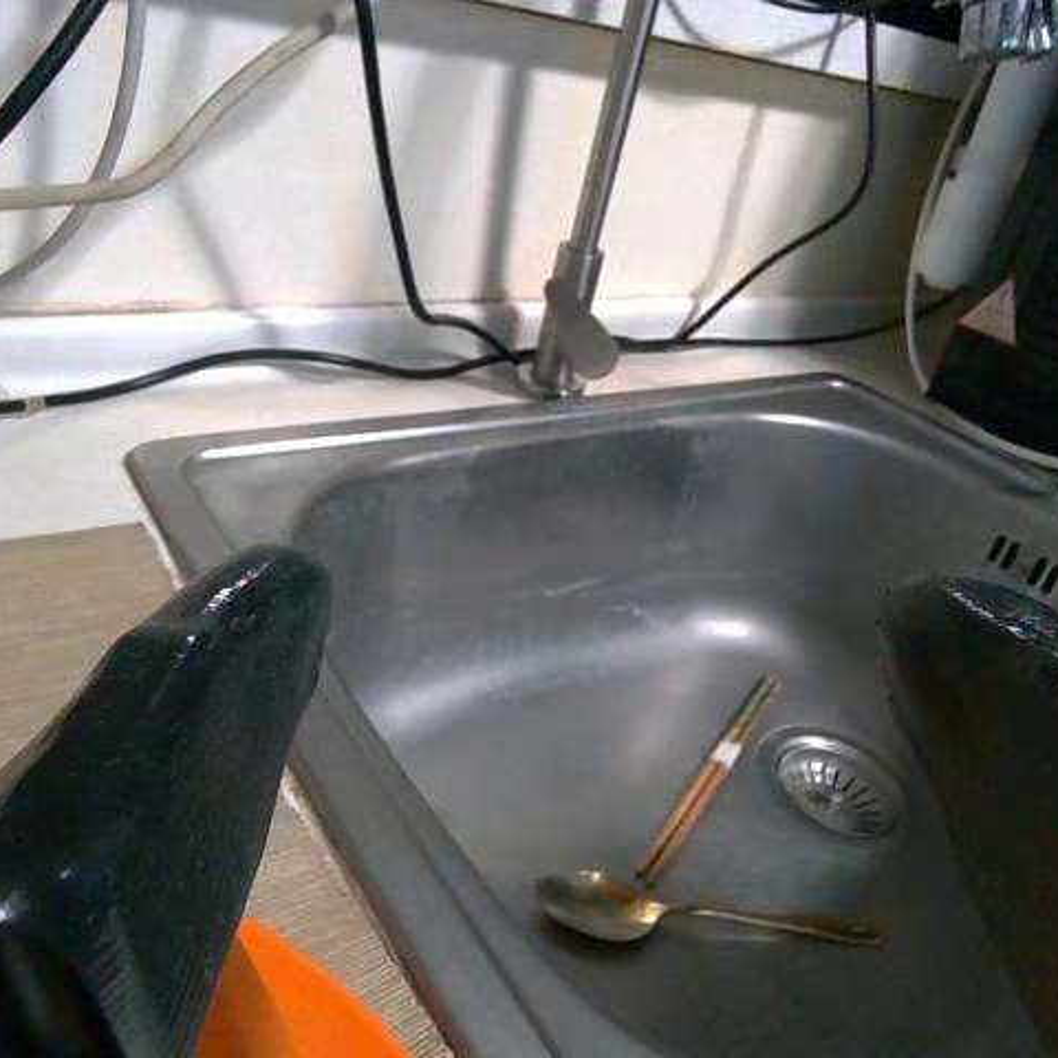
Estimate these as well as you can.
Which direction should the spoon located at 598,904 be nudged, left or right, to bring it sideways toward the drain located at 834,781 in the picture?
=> right
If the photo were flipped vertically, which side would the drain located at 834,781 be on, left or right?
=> right
